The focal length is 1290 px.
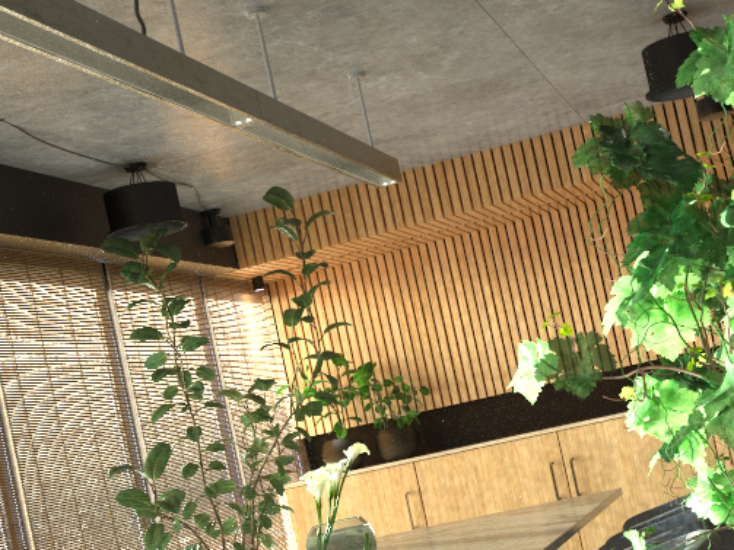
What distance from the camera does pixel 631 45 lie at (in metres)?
7.90

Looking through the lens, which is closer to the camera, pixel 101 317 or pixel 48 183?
pixel 48 183

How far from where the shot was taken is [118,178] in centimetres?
874

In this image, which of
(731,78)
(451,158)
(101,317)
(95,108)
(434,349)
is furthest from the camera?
(434,349)

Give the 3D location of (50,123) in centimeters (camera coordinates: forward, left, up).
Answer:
(723, 167, 80)

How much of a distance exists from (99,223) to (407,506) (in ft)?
11.6

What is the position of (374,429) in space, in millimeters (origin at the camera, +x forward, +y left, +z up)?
(11644, -66, -1391)

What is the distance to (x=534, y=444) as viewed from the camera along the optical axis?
10.4m

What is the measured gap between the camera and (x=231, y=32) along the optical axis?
6.33 m

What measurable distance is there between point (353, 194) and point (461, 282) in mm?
1450

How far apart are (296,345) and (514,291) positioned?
205 centimetres

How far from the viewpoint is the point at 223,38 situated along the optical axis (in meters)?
6.39

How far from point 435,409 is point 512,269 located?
145 centimetres

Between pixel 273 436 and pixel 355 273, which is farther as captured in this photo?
pixel 355 273

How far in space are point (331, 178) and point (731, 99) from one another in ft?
28.1

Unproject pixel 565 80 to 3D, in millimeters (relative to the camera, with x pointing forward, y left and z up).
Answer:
(8450, -1293, 1263)

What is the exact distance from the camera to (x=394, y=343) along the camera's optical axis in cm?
1148

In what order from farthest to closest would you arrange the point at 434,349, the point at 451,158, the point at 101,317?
the point at 434,349 → the point at 451,158 → the point at 101,317

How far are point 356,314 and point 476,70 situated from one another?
13.5 ft

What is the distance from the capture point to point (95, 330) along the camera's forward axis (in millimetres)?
8853

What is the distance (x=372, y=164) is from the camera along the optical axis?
23.0 feet

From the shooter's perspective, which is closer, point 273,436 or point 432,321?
point 273,436

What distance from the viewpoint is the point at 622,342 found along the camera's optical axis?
10773 millimetres
